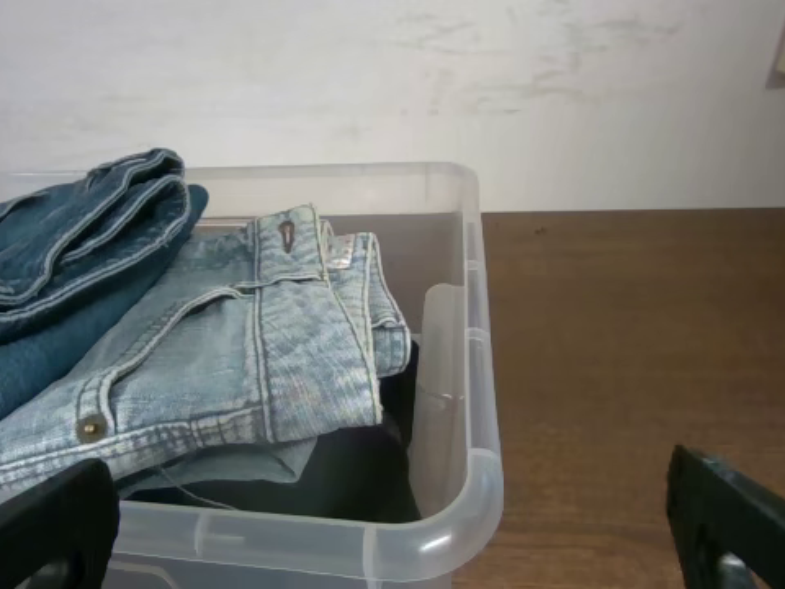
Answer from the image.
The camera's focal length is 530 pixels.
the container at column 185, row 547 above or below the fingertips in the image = below
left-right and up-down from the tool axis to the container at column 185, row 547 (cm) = 4.5 to the left, 3.9 down
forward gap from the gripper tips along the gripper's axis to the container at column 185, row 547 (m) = 0.019
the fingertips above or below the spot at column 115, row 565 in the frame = above
